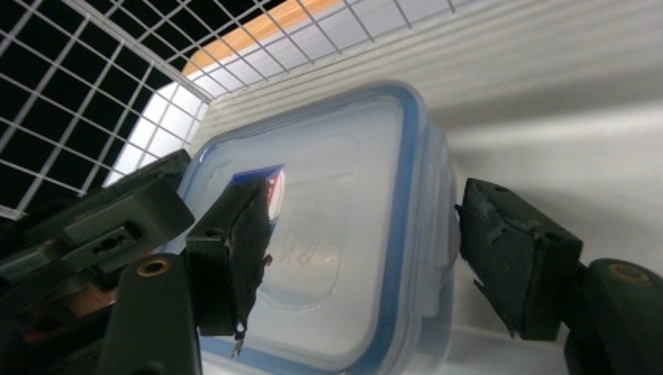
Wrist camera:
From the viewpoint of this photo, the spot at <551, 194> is 11 cm away.
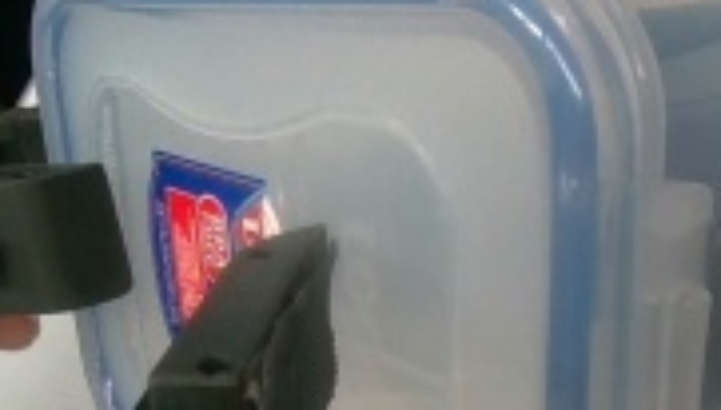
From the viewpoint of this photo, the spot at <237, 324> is 8 cm away.
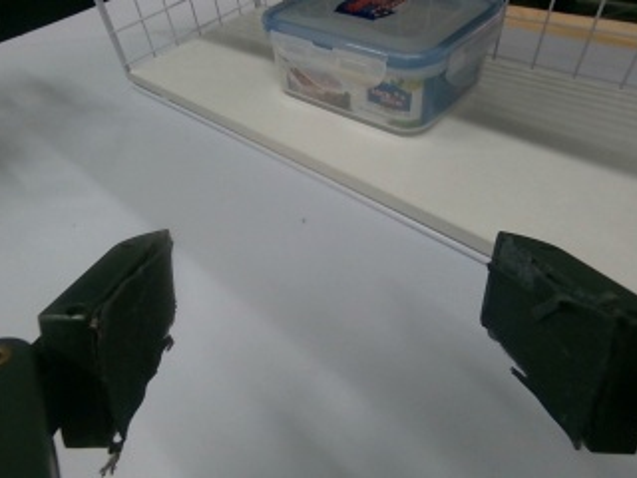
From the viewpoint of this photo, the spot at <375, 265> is 21 cm away.
